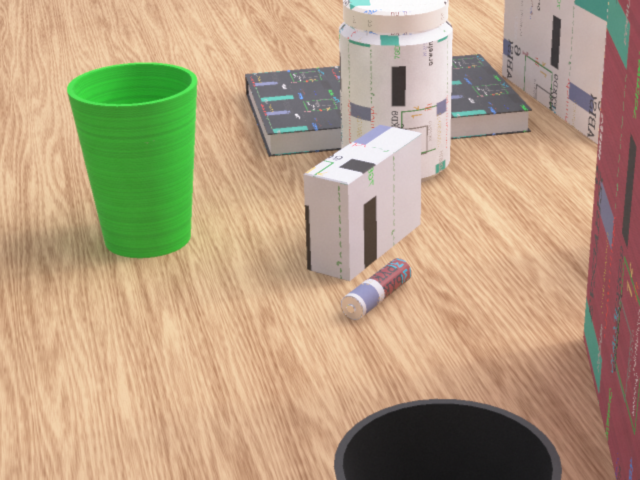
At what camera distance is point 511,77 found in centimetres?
98.2

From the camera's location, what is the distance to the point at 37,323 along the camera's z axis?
669 millimetres

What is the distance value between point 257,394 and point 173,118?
6.94 inches

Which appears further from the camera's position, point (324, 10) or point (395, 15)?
point (324, 10)

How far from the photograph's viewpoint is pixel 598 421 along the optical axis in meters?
0.574

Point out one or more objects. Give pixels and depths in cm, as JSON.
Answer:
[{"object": "cup", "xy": [139, 153], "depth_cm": 69.6}, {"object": "battery", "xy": [376, 289], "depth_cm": 66.6}]

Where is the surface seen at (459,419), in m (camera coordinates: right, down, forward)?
(0.050, 0.065, 0.453)

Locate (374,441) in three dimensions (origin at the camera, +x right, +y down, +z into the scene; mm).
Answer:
(19, 72, 447)

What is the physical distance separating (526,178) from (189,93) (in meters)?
0.243

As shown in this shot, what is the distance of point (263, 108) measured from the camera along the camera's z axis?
0.900 metres

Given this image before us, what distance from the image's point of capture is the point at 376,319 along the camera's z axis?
662 mm

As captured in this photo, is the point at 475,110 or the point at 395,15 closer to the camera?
the point at 395,15

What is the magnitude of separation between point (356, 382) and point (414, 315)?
71 millimetres

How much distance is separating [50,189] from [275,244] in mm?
175

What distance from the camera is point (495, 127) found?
88.6 centimetres

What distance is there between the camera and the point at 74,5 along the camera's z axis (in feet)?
3.989

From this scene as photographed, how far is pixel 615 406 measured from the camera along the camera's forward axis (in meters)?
0.537

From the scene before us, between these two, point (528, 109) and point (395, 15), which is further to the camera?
point (528, 109)
